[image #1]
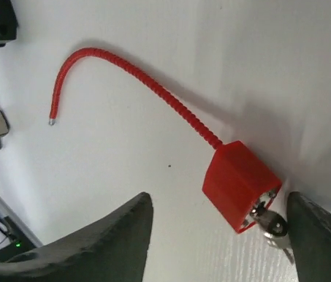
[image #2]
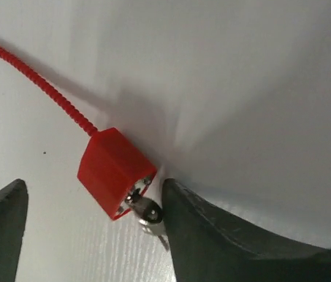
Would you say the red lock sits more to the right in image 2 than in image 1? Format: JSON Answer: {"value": "no"}
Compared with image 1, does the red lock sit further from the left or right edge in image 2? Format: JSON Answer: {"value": "right"}
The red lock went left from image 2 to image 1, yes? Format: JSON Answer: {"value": "no"}
